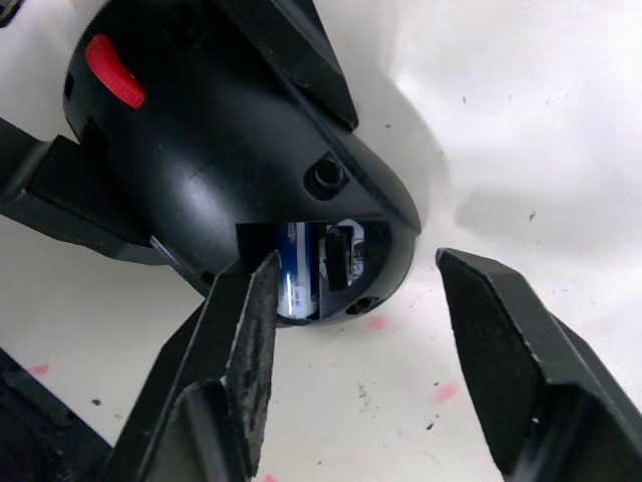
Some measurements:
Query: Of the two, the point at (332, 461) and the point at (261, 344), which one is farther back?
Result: the point at (332, 461)
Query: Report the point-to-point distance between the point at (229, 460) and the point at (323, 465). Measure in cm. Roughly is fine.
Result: ~12 cm
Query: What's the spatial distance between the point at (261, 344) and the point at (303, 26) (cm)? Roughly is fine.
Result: ~7 cm
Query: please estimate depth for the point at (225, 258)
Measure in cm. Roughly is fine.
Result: ~10 cm
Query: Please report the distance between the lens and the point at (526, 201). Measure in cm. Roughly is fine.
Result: ~11 cm
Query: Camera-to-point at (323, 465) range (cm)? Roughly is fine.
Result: ~16 cm
